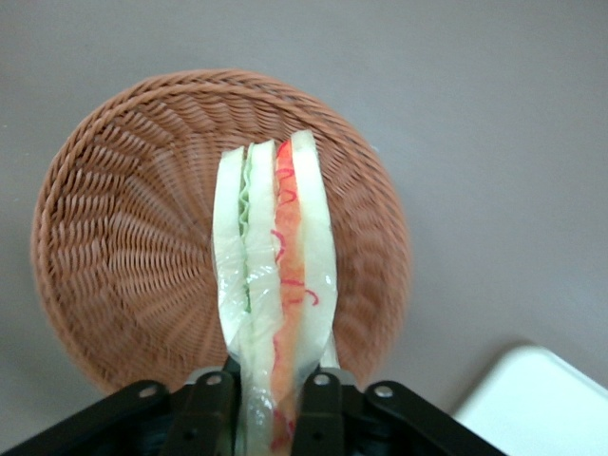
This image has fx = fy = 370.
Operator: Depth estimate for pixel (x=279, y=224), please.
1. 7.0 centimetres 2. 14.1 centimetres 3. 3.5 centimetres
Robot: 2. 14.1 centimetres
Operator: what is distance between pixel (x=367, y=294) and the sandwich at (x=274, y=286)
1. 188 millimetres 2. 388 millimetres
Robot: 1. 188 millimetres
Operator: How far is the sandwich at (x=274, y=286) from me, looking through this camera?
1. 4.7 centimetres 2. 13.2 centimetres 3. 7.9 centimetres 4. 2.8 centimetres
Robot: 2. 13.2 centimetres
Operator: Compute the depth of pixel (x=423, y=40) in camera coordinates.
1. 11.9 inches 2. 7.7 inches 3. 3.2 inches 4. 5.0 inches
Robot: 1. 11.9 inches
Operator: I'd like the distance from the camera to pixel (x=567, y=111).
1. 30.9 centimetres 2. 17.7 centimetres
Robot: 1. 30.9 centimetres
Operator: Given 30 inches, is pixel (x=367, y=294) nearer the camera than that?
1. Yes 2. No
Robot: 1. Yes
